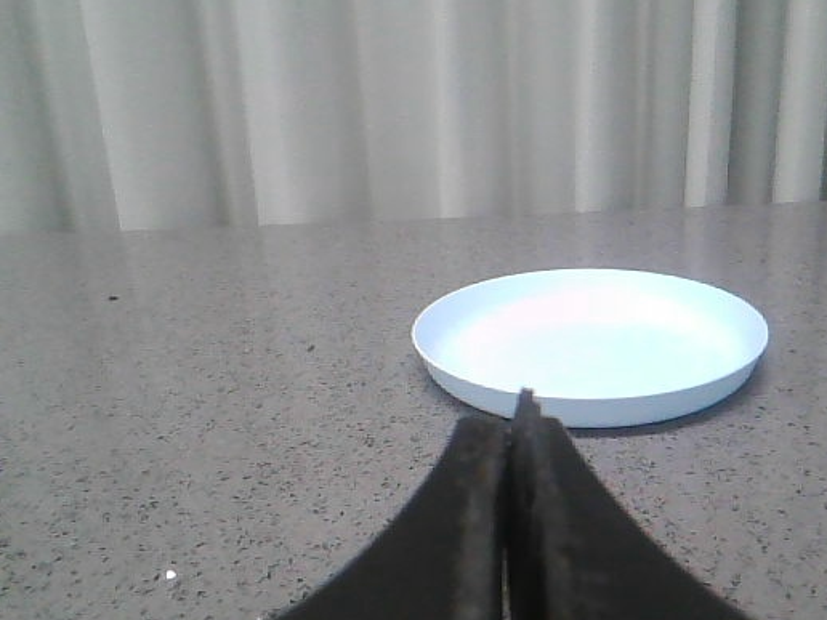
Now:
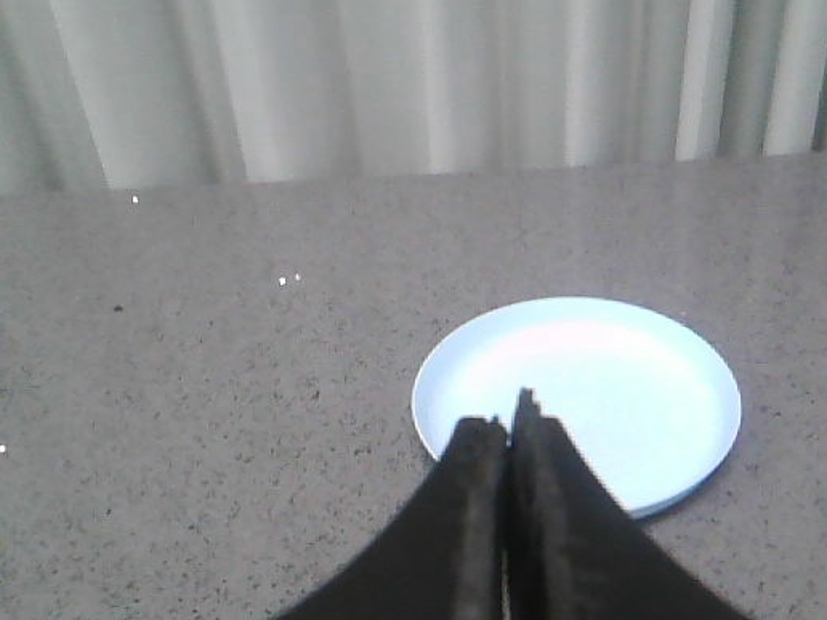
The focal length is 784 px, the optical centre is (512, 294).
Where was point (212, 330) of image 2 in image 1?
[208, 312]
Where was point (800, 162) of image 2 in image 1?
[811, 208]
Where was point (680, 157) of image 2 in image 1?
[690, 206]
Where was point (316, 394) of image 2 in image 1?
[312, 350]
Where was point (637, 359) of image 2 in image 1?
[656, 322]
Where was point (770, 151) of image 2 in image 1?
[779, 200]
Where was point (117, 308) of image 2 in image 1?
[112, 300]
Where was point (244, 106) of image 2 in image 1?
[262, 148]
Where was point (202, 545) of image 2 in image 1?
[172, 453]
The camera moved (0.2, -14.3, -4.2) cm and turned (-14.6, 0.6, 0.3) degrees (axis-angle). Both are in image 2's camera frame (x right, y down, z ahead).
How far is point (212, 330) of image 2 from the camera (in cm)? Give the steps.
Match in image 1: (208, 312)
Lens distortion: small
Without the rotation = (208, 312) rotated by (14.6, -0.6, -0.3) degrees = (190, 110)
Parallax in y = 110 − 330 = -220 px
Pixels from centre = 110 − 294 = -184 px
Depth = (focal length × move down − pixels from centre × move ahead) ÷ parallax = (784 × (-14.3) − (-184) × (-4.2)) ÷ (-220) = (-11211.2 − 772.8) ÷ (-220) = -11984 ÷ (-220) = 54.5 cm
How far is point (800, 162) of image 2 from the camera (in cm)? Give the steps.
Match in image 1: (811, 208)
Lens distortion: small
Without the rotation = (811, 208) rotated by (14.6, -0.6, -0.3) degrees = (819, -6)
Parallax in y = -6 − 162 = -168 px
Pixels from centre = -6 − 294 = -300 px
Depth = (focal length × move down − pixels from centre × move ahead) ÷ parallax = (784 × (-14.3) − (-300) × (-4.2)) ÷ (-168) = (-11211.2 − 1260) ÷ (-168) = -12471.2 ÷ (-168) = 74.2 cm
